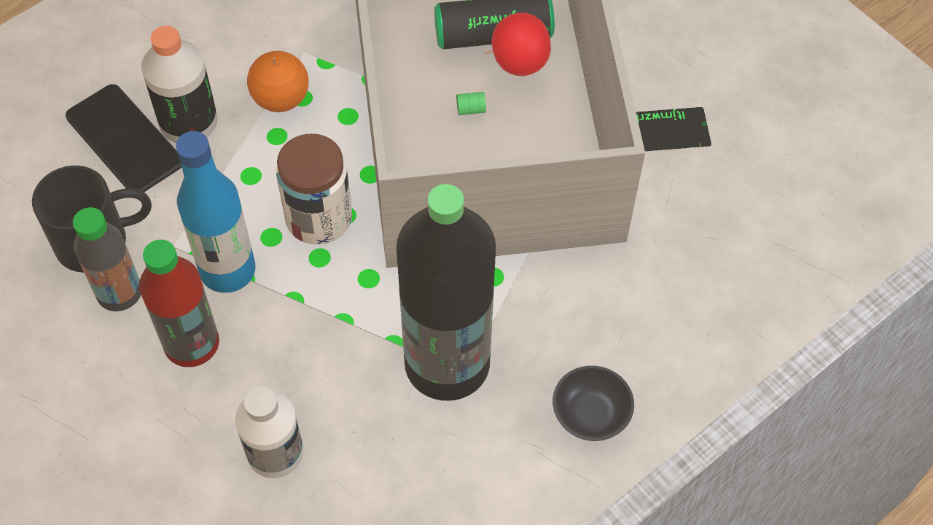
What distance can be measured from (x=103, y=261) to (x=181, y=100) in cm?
21.7

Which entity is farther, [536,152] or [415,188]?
[536,152]

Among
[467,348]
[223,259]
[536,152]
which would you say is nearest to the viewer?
[467,348]

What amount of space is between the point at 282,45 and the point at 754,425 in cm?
91.7

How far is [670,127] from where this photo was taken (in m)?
1.592

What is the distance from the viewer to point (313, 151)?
4.701ft

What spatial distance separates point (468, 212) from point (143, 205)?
0.436m

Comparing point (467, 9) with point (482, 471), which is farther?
point (467, 9)

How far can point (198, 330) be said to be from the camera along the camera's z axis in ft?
4.546

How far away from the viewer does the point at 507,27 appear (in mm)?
1553

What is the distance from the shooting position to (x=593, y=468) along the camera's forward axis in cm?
138.8

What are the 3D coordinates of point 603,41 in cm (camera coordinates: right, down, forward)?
(14.4, -23.1, 147.5)

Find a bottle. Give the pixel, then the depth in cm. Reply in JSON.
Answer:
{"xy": [178, 305], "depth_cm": 133.0}

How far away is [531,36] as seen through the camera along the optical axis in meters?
1.547

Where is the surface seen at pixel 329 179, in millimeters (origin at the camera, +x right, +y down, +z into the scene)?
(-138, -84, 1417)

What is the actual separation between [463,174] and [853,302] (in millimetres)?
447

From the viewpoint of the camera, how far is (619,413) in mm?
1409

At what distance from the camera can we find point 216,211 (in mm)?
1355
